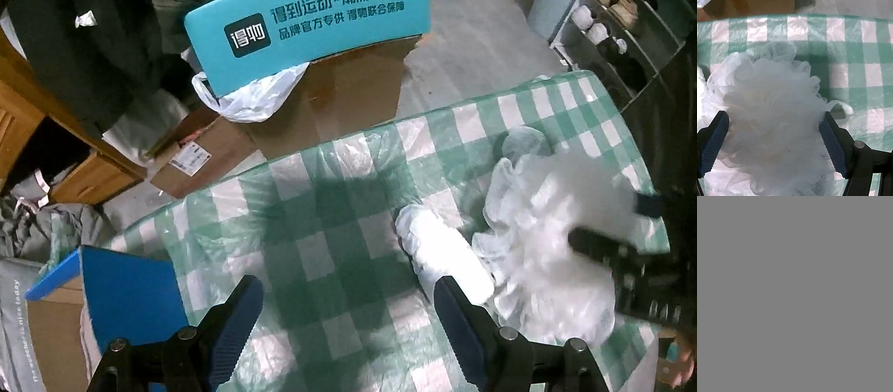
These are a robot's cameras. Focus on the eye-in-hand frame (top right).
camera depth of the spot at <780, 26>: 0.199 metres
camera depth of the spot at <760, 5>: 0.412 metres
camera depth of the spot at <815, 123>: 0.123 metres
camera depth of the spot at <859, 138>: 0.204 metres
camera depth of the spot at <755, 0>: 0.377 metres
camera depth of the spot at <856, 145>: 0.080 metres
